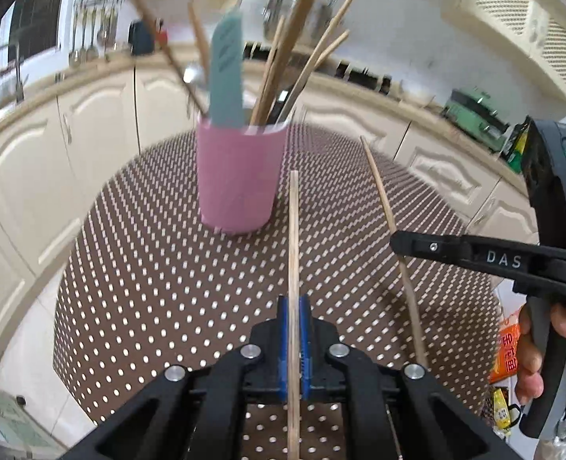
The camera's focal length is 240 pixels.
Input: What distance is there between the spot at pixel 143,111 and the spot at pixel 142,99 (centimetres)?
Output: About 6.5 cm
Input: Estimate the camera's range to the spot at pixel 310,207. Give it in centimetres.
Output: About 29.4 cm
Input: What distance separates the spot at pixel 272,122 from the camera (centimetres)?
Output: About 19.9 cm
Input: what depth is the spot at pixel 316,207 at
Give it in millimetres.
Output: About 296 mm
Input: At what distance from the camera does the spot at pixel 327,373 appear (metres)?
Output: About 0.071 m
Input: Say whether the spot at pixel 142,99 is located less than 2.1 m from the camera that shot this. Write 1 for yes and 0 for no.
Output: 1
